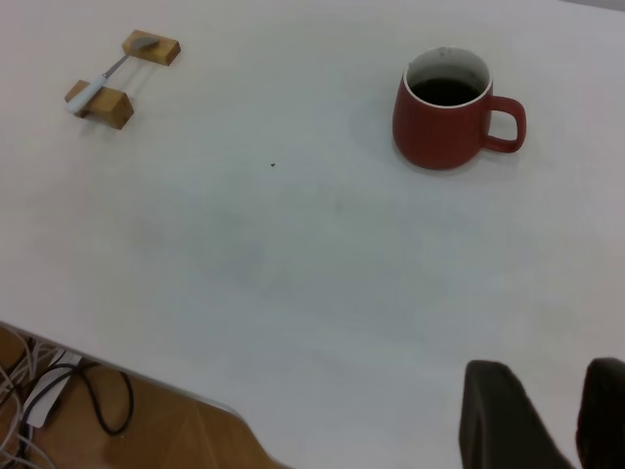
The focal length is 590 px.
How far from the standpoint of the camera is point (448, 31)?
2.103ft

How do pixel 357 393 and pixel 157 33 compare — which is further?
pixel 157 33

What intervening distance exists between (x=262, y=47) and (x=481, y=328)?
1.238ft

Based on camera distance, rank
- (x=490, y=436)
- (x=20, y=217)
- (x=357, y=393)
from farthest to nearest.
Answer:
(x=20, y=217) → (x=357, y=393) → (x=490, y=436)

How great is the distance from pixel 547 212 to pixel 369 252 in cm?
15.8

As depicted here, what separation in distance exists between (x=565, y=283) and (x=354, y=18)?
368 mm

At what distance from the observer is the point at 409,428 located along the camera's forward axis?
1.402 ft

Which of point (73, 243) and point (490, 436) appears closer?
point (490, 436)

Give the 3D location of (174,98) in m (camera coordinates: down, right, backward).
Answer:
(-0.144, -0.135, -0.608)

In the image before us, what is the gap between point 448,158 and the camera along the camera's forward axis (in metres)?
0.527

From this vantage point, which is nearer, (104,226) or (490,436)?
(490,436)

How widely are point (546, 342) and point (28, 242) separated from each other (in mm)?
439

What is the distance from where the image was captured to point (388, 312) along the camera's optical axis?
473 millimetres

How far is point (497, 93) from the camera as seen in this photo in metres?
0.592

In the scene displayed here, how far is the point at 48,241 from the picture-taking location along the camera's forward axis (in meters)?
0.527

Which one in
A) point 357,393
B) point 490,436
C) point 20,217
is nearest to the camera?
point 490,436

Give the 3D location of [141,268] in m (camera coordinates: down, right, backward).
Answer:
(0.024, -0.142, -0.508)

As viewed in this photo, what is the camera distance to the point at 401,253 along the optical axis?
1.641 feet

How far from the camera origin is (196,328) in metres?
0.477

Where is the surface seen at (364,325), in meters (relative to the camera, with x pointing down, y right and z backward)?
(0.068, 0.045, -0.468)

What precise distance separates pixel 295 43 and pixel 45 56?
10.70 inches

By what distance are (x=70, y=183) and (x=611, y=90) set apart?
52.7cm

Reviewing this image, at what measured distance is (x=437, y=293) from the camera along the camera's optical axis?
479 millimetres
